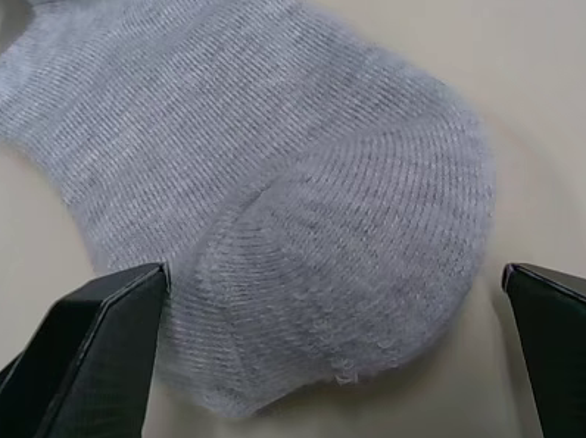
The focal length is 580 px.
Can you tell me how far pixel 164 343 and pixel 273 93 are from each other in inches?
2.37

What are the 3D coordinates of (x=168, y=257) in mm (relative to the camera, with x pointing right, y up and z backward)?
(-26, -8, -123)

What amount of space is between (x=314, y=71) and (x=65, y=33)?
0.276 ft

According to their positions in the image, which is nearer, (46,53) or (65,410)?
(65,410)

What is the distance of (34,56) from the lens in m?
0.168

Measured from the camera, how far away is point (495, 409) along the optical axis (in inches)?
3.81

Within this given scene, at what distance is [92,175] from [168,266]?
1.52 inches

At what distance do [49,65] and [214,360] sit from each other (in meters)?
0.108

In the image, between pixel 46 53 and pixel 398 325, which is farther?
pixel 46 53

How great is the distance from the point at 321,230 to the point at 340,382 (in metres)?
0.030

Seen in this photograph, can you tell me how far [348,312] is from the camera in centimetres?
8.9

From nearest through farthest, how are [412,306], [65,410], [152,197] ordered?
[65,410] → [412,306] → [152,197]

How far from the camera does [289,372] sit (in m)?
0.100

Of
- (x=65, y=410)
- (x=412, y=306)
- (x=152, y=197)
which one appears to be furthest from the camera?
(x=152, y=197)

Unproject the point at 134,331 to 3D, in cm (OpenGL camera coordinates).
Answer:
(-2.3, -1.6, -8.4)

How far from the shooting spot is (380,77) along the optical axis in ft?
0.384

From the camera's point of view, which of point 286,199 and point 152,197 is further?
point 152,197

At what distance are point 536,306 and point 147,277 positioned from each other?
0.061 meters

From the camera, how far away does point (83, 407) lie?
0.215ft

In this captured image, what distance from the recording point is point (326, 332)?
9.0cm

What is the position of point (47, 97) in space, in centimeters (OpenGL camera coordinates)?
(-6.7, 3.3, -16.0)

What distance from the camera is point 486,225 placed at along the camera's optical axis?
0.092 m

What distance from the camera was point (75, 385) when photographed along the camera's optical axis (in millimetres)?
64
